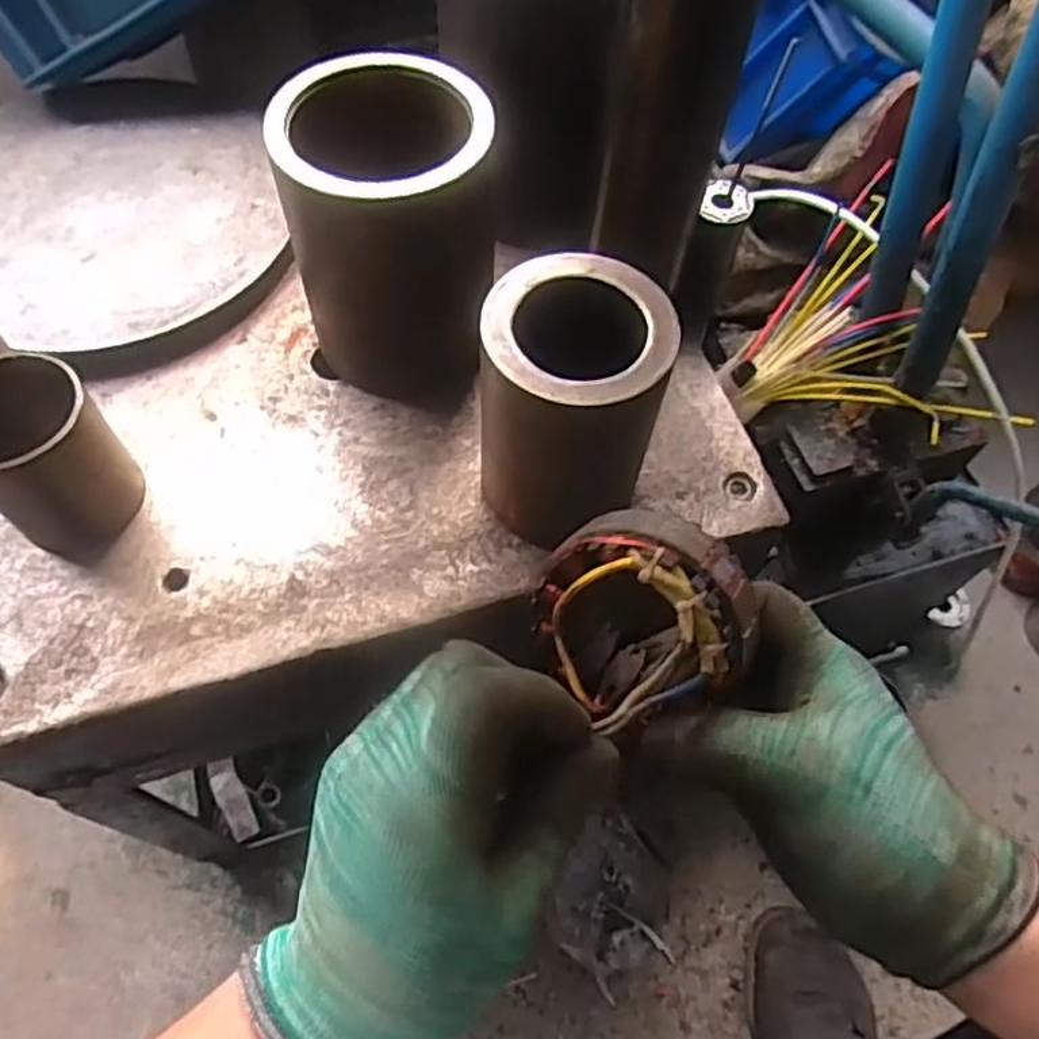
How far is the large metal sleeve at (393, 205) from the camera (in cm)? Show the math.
Edges: (379, 50), (379, 396)
Physical size ≈ 19.7 cm
Apparent size = 396 − 50 = 346 px
Focal length ≈ 800 px
Depth = focal length × physical size / apparent size = 800 × 19.7 / 346 = 45.5 cm
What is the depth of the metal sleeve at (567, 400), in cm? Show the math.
Edges: (556, 252), (556, 546)
Physical size ≈ 14.9 cm
Apparent size = 546 − 252 = 294 px
Depth = focal length × physical size / apparent size = 800 × 14.9 / 294 = 40.5 cm
